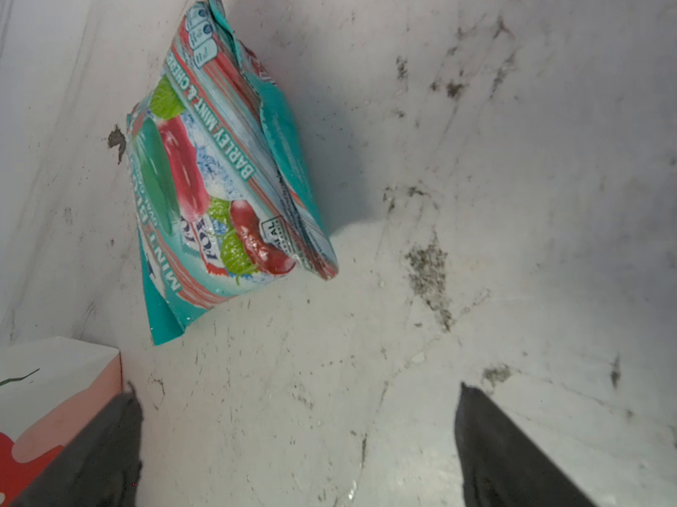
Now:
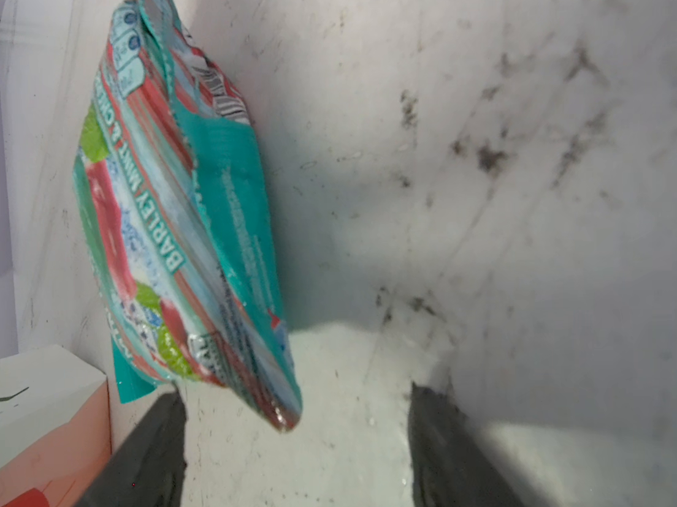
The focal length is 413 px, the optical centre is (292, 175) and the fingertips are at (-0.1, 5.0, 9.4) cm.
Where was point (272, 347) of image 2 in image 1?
[318, 222]
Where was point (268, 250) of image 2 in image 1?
[305, 173]
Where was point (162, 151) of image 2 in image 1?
[233, 100]
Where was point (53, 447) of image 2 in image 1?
[74, 410]
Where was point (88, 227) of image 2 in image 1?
[153, 174]
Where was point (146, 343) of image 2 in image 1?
[207, 255]
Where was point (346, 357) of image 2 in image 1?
[361, 245]
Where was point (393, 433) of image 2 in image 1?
[399, 285]
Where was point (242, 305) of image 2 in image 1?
[297, 196]
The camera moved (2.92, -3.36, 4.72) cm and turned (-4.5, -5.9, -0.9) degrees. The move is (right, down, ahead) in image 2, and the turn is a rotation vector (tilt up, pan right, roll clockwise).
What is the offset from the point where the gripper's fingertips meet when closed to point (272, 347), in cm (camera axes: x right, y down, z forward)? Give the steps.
In image 1: (318, 222)
Lens distortion: small
Without the rotation = (318, 222) rotated by (4.5, 5.9, 0.9) degrees = (360, 190)
Shift in y = 190 - 347 = -157 px
Pixels from centre = 190 - 175 = 15 px
Depth = (focal length * move down - pixels from centre * move ahead) / shift = (413 * (-3.36) - 15 * 4.72) / (-157) = (-1387.68 - 70.8) / (-157) = -1458.48 / (-157) = 9.3 cm
Right of the camera ≈ -0.5 cm
Down from the camera ≈ 3.6 cm
Offset = (right, down, depth) - fingertips = (-0.5, 3.6, 9.3) - (-0.1, 5.0, 9.4) = (-0.4, -1.4, -0.1) cm
Between the fingers? maybe
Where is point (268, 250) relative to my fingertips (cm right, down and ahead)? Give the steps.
In image 1: (305, 173)
Lens distortion: small
Without the rotation = (305, 173) rotated by (4.5, 5.9, 0.9) degrees = (348, 141)
Shift in y = 141 - 250 = -109 px
Pixels from centre = 141 - 175 = -34 px
Depth = (focal length * move down - pixels from centre * move ahead) / shift = (413 * (-3.36) - (-34) * 4.72) / (-109) = (-1387.68 - (-160.48)) / (-109) = -1227.2 / (-109) = 11.3 cm
Right of the camera ≈ -0.7 cm
Down from the camera ≈ 1.9 cm
Offset = (right, down, depth) - fingertips = (-0.7, 1.9, 11.3) - (-0.1, 5.0, 9.4) = (-0.6, -3.1, 1.9) cm
Between the fingers? no
